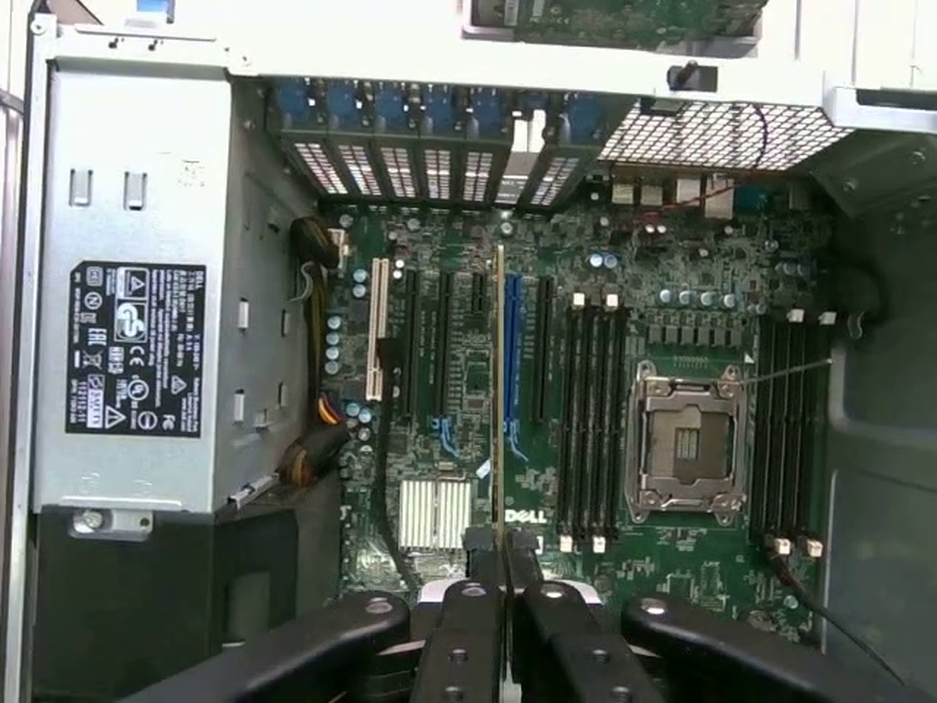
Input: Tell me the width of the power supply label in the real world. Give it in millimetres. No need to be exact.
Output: Looks like 50 mm.
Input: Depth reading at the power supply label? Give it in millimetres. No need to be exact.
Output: Maybe 212 mm.
